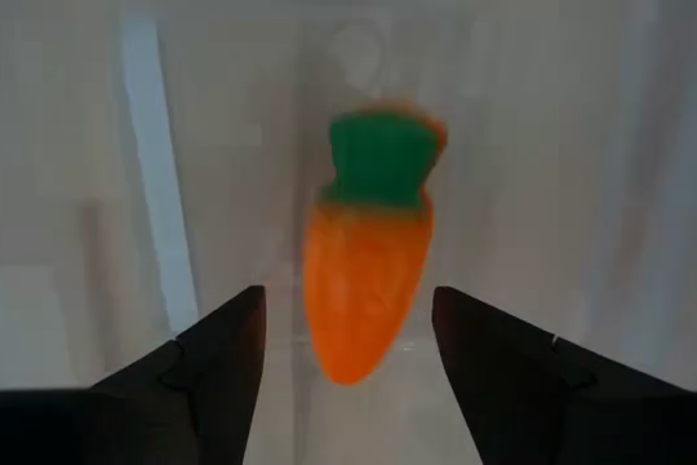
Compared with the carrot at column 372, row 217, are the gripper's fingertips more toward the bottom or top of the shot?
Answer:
bottom
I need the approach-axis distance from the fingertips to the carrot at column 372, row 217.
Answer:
roughly 14 mm
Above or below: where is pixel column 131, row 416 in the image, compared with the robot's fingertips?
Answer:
below
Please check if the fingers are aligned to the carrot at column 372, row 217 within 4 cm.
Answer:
yes
